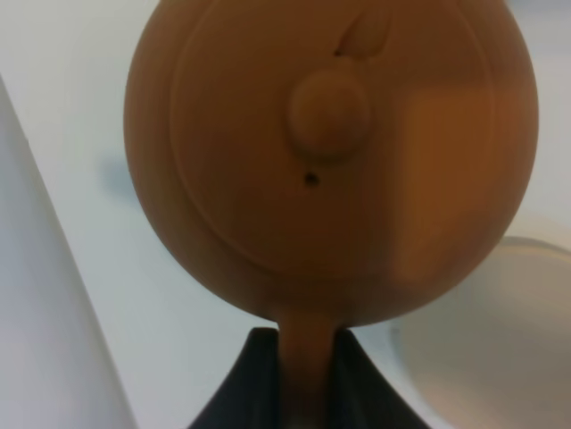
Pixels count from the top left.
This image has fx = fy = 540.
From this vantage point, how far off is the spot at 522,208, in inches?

The camera is separated from the spot at 522,208 by 9.4 inches.

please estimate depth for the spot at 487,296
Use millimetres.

Along the camera's viewing axis, the spot at 487,296 is 256 millimetres out.

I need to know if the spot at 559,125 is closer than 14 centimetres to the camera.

no

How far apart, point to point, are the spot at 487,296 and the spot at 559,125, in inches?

The spot at 487,296 and the spot at 559,125 sit about 3.3 inches from each other.

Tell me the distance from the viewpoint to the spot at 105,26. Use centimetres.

Along the camera's viewing axis, the spot at 105,26 is 29.3 centimetres out.

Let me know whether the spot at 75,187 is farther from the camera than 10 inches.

yes

